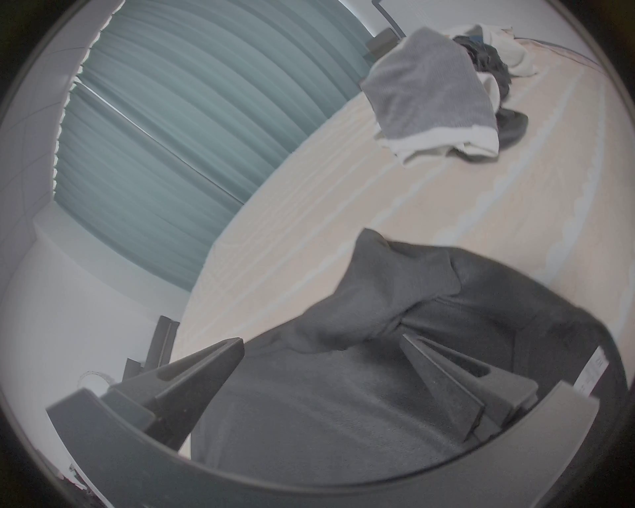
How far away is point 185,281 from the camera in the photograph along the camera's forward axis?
6.435 feet

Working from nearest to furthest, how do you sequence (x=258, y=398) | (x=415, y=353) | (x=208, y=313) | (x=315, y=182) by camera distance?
(x=415, y=353), (x=258, y=398), (x=315, y=182), (x=208, y=313)

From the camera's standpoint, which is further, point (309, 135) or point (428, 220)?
point (309, 135)

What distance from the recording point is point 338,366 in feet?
0.414

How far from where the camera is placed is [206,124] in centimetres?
94.2

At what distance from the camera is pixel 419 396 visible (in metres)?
0.078

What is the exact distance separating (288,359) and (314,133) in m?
1.033

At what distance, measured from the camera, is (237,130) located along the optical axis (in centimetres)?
103.1

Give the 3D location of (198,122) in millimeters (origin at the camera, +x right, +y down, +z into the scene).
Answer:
(-881, -980, 915)

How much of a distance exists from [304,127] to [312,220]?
1.202m

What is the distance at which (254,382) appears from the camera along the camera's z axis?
0.178m

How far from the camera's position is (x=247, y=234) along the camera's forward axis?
573 millimetres

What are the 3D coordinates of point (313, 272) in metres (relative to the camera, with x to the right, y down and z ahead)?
(-0.004, 0.024, 0.221)

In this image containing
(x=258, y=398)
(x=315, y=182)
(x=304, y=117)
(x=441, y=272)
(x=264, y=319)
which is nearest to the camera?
(x=441, y=272)

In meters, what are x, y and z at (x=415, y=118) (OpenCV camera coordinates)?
(0.129, -0.176, 0.167)

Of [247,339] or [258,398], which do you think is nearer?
[258,398]

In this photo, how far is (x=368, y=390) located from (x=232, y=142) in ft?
5.008

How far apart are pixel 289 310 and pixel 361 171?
24.9 centimetres

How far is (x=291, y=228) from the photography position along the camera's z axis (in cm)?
34.2

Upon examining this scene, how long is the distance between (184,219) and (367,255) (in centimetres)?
188.2

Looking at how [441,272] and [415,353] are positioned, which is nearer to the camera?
[415,353]

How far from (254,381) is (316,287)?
0.478 ft

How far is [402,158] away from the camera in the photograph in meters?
0.201
